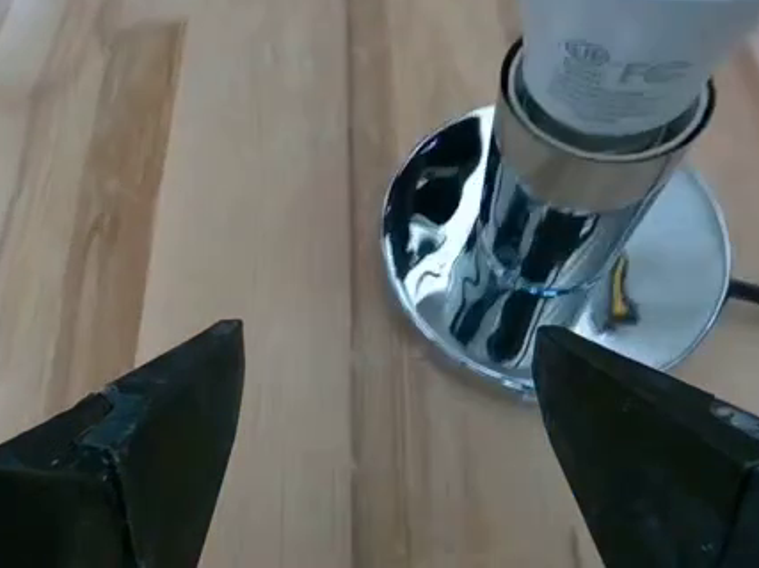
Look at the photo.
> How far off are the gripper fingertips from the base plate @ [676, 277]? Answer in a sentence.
The base plate @ [676, 277] sits 0.112 meters from the gripper's fingertips.
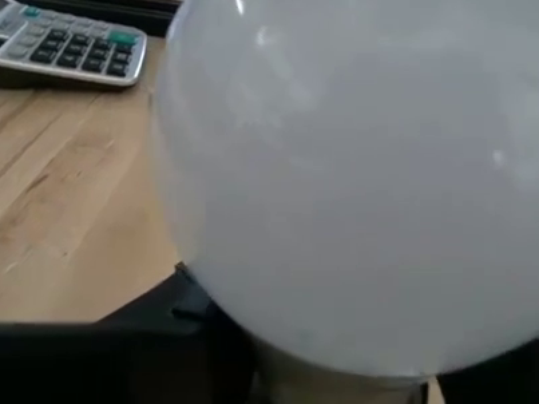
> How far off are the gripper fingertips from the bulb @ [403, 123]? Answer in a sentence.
The bulb @ [403, 123] sits 0.065 meters from the gripper's fingertips.
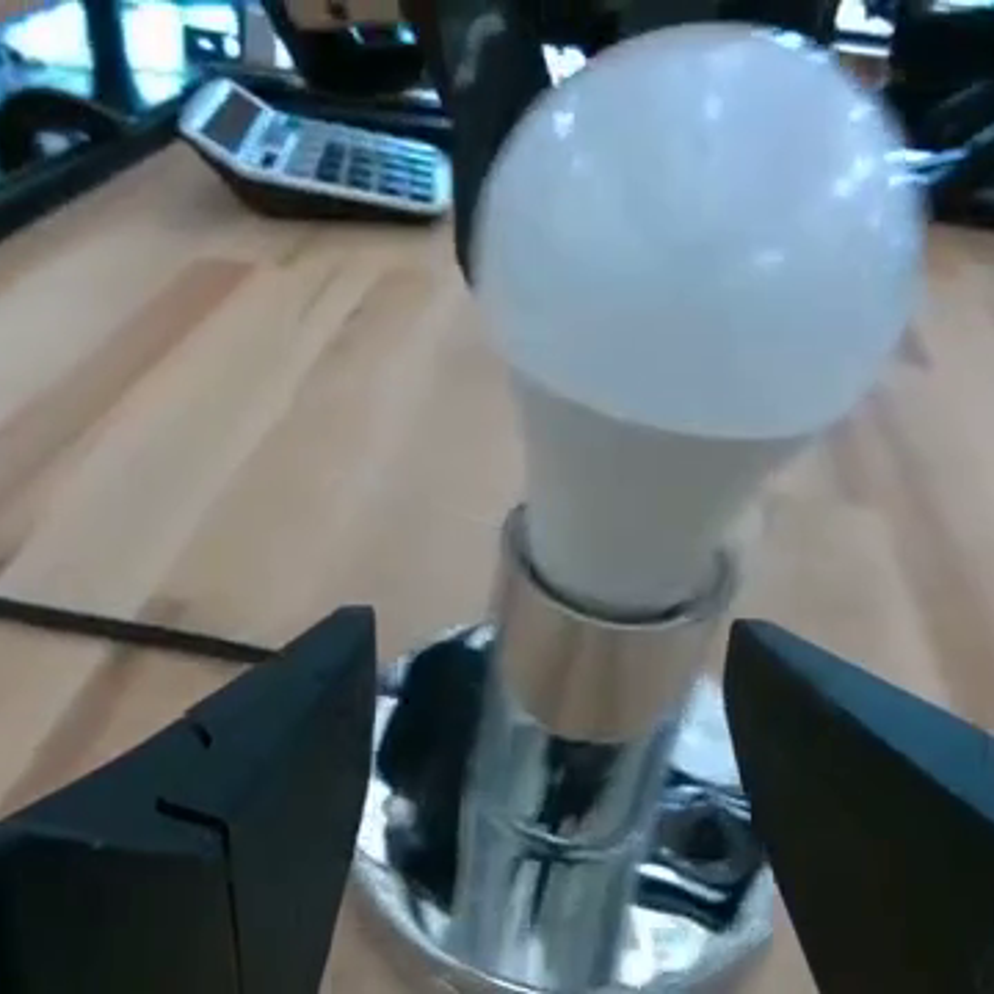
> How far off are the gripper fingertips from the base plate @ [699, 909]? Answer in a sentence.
The base plate @ [699, 909] sits 0.099 meters from the gripper's fingertips.
